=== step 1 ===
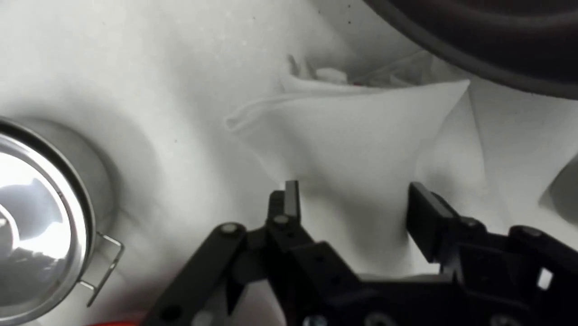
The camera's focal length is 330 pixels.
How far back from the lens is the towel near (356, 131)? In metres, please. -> 0.139 metres
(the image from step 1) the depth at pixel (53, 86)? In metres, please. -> 0.183 metres
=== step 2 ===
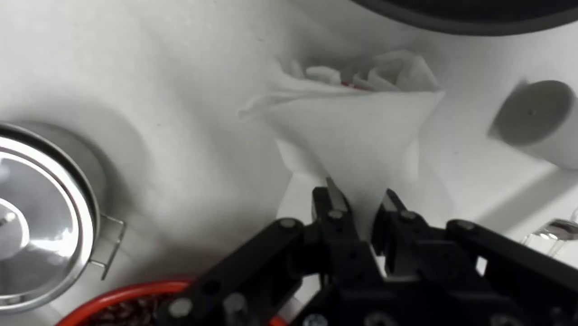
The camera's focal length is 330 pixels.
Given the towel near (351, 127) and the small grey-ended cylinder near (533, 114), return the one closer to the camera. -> the towel
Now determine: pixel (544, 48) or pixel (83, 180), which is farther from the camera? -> pixel (544, 48)
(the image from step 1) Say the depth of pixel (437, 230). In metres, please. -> 0.134 metres
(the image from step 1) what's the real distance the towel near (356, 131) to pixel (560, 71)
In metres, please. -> 0.095 metres
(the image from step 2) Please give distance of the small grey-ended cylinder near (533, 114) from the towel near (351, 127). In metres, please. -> 0.135 metres
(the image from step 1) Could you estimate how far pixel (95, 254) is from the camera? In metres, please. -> 0.205 metres
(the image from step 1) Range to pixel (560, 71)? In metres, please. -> 0.146 metres
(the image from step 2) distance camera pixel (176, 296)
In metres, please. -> 0.088 metres
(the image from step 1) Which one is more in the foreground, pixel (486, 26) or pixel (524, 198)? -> pixel (486, 26)
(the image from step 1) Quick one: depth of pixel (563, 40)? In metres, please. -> 0.171 metres
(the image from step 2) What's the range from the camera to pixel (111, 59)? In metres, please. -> 0.195 metres
